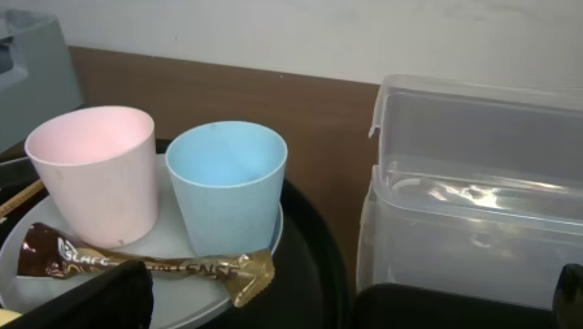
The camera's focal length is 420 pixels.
Operator: you need to point at the pale plate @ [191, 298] - up or down in your camera picture?
Robot: Move down in the image.
Operator: Along the approach vector, what's the offset from the TCP to the pink cup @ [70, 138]? (in centimetres)
Robot: 19.2 centimeters along the approach axis.
Operator: Give the along-axis distance from the fingertip plane to the pale plate. (in centimetres)
Robot: 13.4 centimeters or so.
Operator: How far does the pale plate sit to either side of the jaws? (in centimetres)
Robot: It comes to 10.7 centimeters left.
